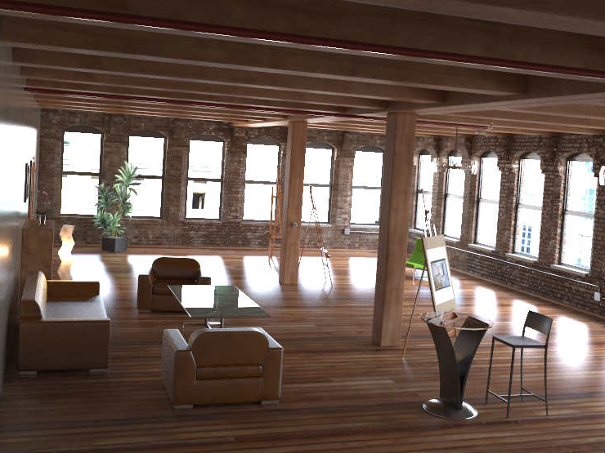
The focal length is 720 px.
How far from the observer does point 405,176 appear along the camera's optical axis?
9.45 meters

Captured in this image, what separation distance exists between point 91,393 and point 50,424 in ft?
2.79

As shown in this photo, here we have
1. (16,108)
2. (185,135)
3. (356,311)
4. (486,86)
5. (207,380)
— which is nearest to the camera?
(486,86)

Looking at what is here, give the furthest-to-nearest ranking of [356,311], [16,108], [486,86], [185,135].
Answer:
[185,135]
[356,311]
[16,108]
[486,86]

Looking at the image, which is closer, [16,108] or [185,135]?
[16,108]

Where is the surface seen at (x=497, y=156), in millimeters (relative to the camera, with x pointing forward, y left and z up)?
(15754, -4257, 1538)

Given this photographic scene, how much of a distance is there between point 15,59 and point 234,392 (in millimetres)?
3687

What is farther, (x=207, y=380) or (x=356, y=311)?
(x=356, y=311)

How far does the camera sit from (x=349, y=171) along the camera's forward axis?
62.8 feet

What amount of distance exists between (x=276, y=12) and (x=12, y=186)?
428 cm

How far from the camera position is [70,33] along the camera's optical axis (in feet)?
17.2

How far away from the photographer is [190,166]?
17971 mm

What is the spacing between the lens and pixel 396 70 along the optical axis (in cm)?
608

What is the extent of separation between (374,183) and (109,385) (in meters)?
13.1

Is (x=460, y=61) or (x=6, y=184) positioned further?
(x=6, y=184)

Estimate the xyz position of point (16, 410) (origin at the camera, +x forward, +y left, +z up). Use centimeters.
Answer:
(657, 256, -165)

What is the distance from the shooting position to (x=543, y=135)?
44.6 ft

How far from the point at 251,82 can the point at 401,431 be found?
11.9 feet

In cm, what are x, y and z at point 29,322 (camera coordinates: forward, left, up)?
(750, 280, -99)

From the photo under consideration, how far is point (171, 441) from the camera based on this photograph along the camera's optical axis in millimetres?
6107

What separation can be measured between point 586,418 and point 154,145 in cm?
1276

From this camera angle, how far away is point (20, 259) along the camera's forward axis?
9.66 meters

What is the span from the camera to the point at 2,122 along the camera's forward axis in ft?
18.5
